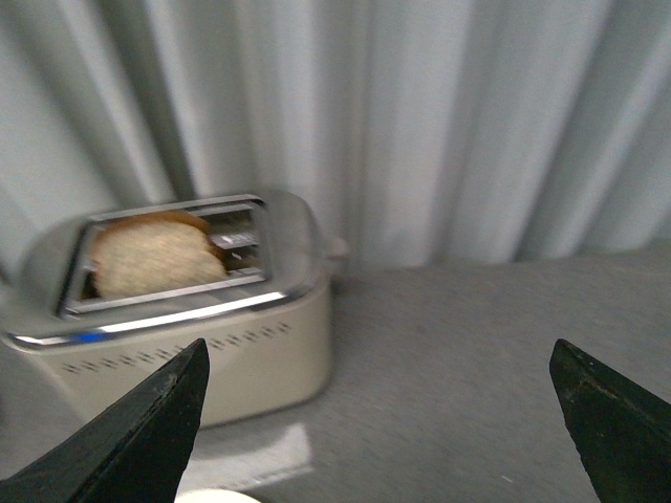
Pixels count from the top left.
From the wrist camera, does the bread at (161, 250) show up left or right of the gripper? left
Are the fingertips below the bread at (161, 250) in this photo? yes
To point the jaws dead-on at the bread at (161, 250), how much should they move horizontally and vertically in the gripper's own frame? left 14.5cm / down 9.0cm
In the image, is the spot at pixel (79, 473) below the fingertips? yes
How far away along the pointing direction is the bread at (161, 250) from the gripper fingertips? approximately 20.8cm
